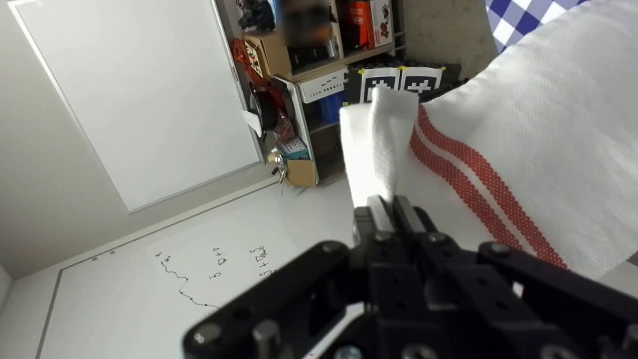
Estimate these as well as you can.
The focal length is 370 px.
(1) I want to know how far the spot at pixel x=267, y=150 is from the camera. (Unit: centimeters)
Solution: 251.5 cm
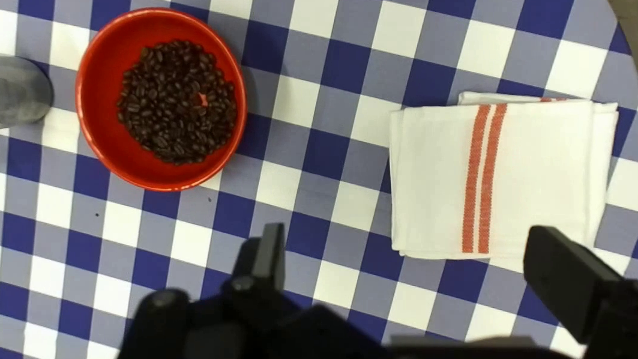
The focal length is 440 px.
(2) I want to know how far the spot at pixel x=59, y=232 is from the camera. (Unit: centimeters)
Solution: 48.7 cm
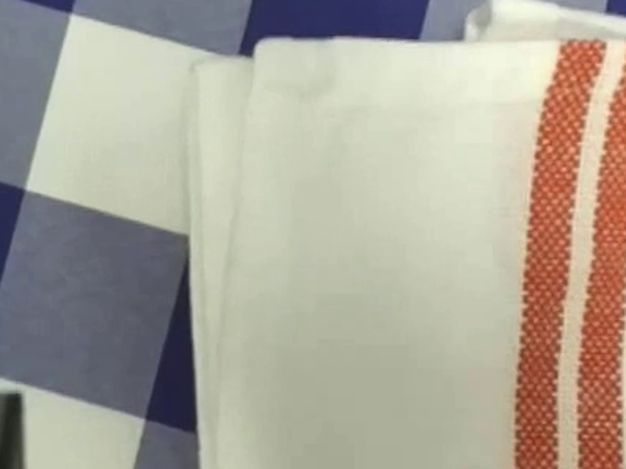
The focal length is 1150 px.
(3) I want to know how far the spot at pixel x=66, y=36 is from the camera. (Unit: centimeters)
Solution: 26.5 cm
